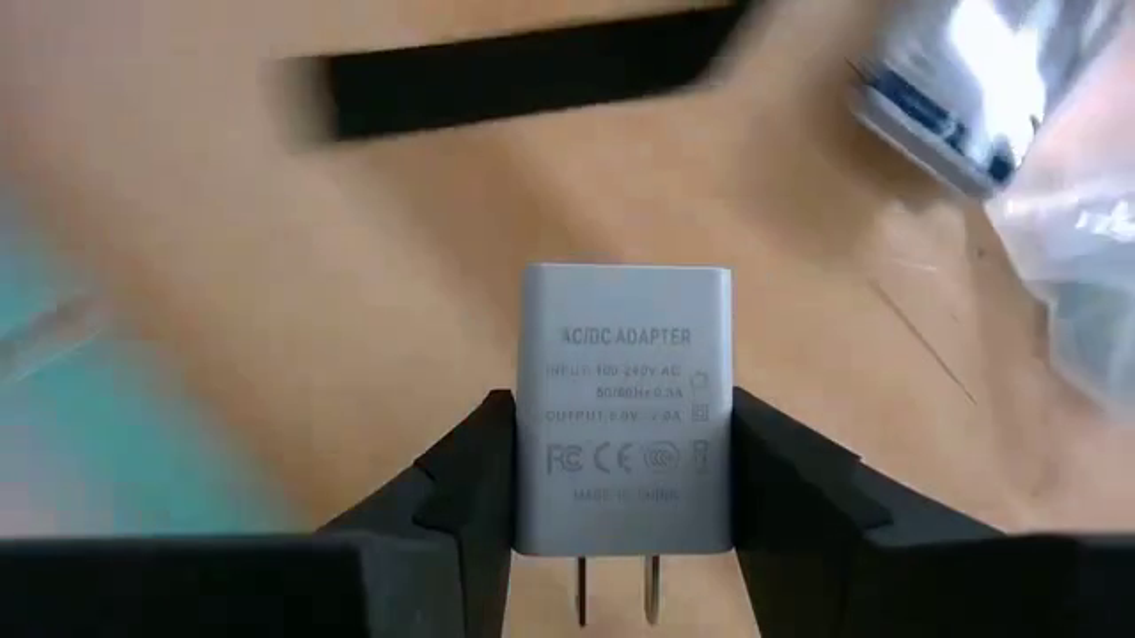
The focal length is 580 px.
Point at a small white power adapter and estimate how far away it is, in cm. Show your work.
Position in the image: (625, 383)
Edges: (624, 266), (624, 555)
Apparent size = 555 − 266 = 289 px
Actual size ≈ 4.5 cm
Depth = focal length × actual size / apparent size = 580 × 4.5 / 289 = 9.0 cm
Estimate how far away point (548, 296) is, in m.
0.092
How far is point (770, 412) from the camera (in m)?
0.094
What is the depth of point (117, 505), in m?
0.132
